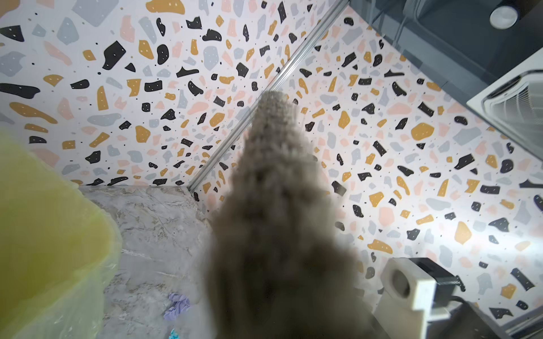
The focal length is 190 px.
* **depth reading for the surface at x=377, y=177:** 0.65 m.
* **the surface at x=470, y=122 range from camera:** 0.58 m.
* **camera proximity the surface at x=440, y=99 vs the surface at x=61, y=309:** The surface at x=61, y=309.
